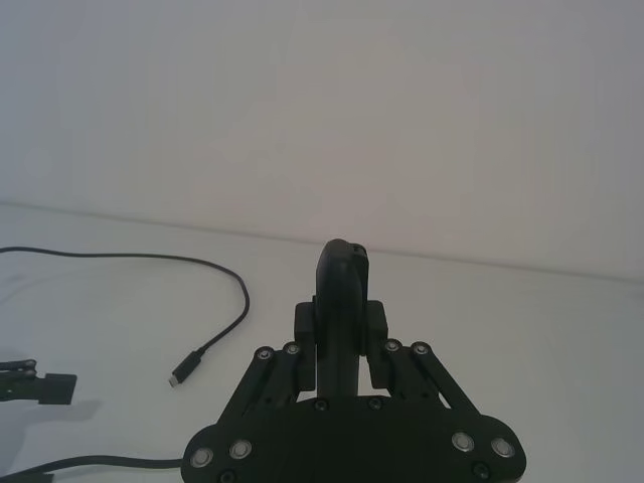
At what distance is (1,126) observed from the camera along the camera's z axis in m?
0.629

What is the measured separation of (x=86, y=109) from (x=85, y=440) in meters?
0.494

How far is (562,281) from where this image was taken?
1.483 feet

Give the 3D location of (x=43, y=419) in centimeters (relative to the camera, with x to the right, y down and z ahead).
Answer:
(-20.1, 12.7, 28.1)

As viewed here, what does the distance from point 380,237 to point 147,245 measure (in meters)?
0.316

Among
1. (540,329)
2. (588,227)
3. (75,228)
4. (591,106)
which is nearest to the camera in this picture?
(540,329)

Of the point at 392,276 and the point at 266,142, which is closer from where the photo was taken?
the point at 392,276

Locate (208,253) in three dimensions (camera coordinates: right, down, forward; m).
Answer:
(-0.143, 0.014, 0.492)

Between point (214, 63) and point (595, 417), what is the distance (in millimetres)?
545

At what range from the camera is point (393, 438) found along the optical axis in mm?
101

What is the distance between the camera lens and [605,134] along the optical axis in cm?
44.4

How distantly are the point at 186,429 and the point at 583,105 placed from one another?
506 mm

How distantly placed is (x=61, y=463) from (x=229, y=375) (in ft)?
0.391

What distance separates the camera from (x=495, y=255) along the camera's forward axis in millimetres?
533

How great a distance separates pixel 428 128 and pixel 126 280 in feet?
1.299

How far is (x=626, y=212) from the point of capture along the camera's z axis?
47.3cm

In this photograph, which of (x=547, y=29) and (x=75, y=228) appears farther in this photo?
(x=75, y=228)

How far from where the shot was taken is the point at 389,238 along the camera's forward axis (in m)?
0.560

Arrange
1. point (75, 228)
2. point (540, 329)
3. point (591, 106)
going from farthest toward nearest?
point (75, 228) → point (591, 106) → point (540, 329)

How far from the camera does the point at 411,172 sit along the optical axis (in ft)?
1.685

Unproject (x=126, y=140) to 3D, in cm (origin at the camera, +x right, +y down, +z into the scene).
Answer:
(-29.6, -15.1, 58.8)

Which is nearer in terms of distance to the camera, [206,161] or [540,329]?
[540,329]

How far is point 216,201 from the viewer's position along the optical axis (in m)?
0.598
